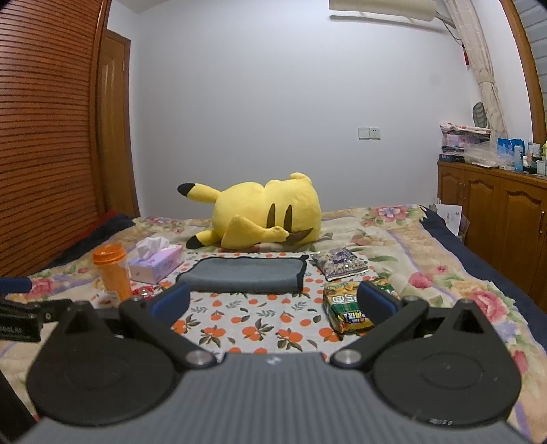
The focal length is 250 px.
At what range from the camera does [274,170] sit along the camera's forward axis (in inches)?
74.55

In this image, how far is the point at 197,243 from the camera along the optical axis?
91.9 centimetres

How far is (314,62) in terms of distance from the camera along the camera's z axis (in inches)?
63.91

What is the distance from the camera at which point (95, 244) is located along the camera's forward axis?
82.4cm

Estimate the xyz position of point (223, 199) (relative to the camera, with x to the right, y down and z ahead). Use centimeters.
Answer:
(-18.1, -9.0, 87.2)

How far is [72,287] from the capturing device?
548mm

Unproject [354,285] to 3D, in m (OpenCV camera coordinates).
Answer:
(0.157, 0.121, 0.474)

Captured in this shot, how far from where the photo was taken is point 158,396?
1.54 inches

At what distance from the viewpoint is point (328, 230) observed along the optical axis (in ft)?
3.233

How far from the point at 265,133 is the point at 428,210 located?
1.282 metres

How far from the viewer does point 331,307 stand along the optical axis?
0.421m

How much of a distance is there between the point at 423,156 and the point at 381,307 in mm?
2037

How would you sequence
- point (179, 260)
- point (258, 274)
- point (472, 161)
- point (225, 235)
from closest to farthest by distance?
point (258, 274) → point (179, 260) → point (225, 235) → point (472, 161)

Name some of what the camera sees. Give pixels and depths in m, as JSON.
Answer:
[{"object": "green snack bag", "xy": [345, 311], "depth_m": 0.398}]

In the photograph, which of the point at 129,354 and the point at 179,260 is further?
the point at 179,260

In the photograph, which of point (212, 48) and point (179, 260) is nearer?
point (179, 260)

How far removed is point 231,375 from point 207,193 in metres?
0.883

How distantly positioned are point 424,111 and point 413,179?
0.572 metres
